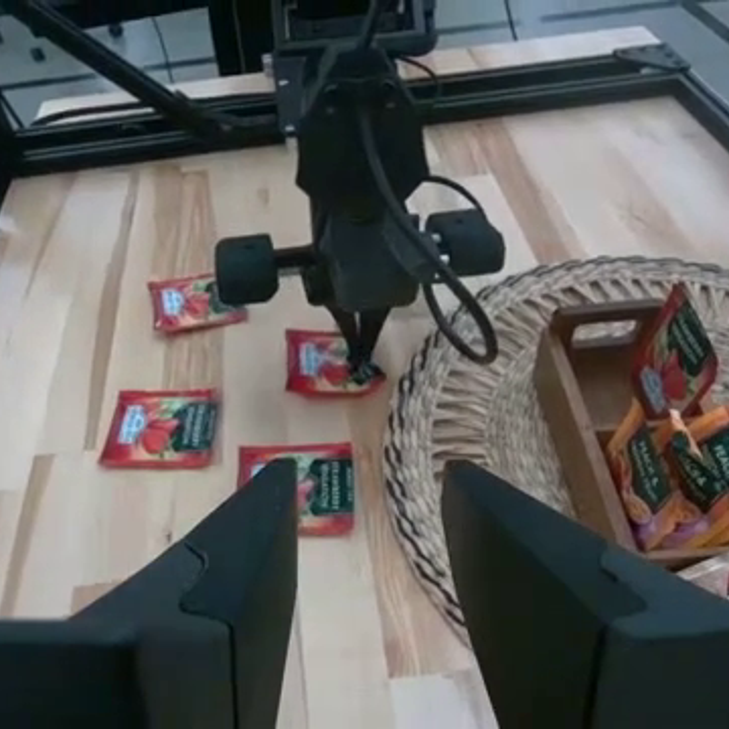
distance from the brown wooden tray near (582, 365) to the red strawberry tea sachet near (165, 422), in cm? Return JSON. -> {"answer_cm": 28.5}
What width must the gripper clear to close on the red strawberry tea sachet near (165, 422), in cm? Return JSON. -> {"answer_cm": 7.5}
